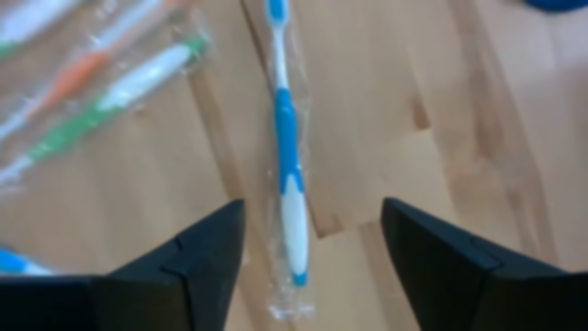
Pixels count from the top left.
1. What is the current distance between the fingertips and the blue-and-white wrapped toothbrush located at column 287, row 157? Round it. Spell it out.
Seven centimetres.
